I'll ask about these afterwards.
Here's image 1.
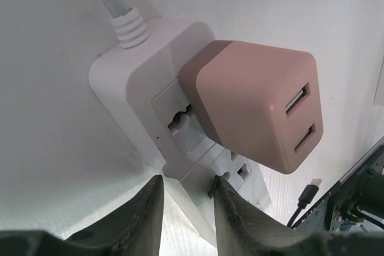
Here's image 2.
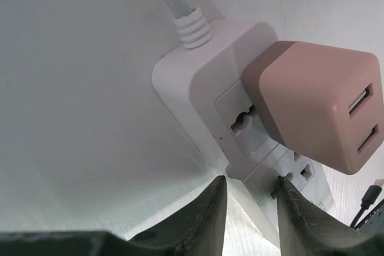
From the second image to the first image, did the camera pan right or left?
Right.
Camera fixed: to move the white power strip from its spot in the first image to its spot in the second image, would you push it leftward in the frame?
No.
